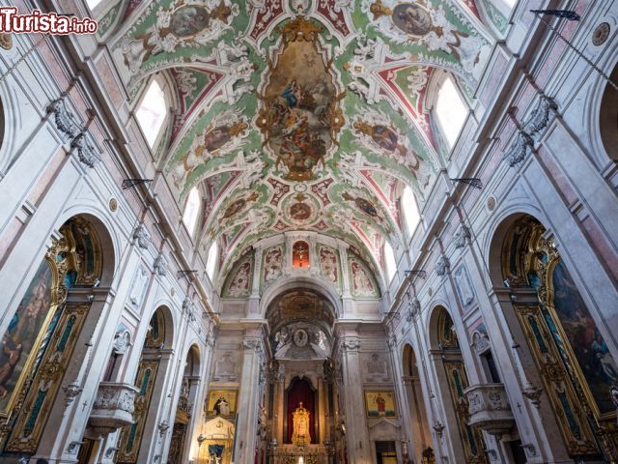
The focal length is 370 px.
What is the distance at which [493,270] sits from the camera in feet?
30.0

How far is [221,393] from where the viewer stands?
17.7m

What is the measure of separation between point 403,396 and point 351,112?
12.3 m

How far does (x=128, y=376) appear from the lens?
32.5 ft

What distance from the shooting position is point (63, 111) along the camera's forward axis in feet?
23.3

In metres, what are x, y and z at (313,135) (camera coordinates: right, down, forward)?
(0.17, -4.00, 15.26)

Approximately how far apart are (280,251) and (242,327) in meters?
5.16

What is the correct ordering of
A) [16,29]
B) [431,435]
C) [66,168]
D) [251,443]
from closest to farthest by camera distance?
[16,29] → [66,168] → [431,435] → [251,443]

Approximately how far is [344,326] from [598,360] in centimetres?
1342

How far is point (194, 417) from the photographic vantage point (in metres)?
15.4

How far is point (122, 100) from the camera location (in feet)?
30.1

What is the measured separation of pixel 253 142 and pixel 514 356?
1168cm

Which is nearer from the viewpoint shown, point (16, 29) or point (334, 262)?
point (16, 29)

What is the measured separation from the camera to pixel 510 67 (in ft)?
25.3

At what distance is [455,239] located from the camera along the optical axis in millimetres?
10912

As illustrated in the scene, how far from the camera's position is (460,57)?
9763 mm

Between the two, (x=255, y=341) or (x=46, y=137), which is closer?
(x=46, y=137)

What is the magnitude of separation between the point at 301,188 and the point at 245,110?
5756mm

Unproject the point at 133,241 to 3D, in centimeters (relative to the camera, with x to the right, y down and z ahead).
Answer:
(-489, 26, 1009)

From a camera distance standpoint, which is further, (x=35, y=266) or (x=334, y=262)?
(x=334, y=262)

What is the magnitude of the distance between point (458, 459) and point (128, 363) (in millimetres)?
10022

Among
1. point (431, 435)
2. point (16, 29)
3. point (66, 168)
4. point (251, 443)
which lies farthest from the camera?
point (251, 443)

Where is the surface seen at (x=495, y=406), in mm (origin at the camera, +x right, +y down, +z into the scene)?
(4201, 3924, 8346)
